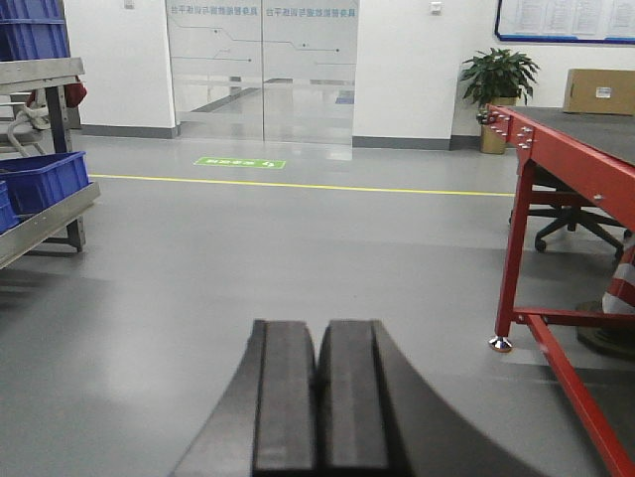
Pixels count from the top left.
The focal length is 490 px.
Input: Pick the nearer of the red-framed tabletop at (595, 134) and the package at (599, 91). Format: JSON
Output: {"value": "red-framed tabletop"}
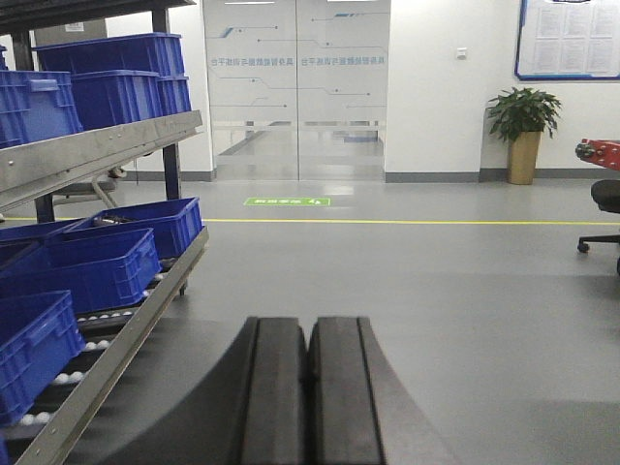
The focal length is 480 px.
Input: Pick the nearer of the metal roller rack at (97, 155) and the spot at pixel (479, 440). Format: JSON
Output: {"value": "metal roller rack at (97, 155)"}
